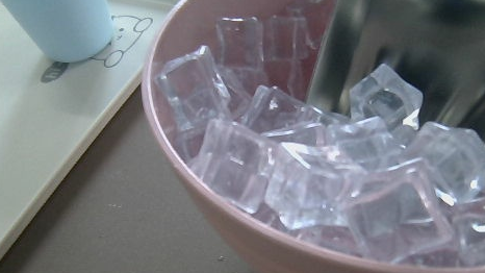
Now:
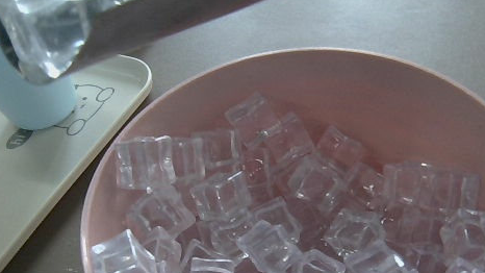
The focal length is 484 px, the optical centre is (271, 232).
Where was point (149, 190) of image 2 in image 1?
moved
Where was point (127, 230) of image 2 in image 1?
moved
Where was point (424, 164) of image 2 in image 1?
moved
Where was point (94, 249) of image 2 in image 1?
moved
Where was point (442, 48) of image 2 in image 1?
out of view
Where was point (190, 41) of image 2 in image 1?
out of view
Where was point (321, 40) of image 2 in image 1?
out of view
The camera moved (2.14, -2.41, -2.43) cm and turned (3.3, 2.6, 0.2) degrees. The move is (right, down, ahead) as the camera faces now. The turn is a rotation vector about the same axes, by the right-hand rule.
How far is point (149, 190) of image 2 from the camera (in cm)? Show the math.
Same point in image 1: it moved, so can't triangulate
Depth ≈ 25.1 cm
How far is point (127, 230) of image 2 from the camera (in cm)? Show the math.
Same point in image 1: it moved, so can't triangulate
Depth ≈ 23.3 cm
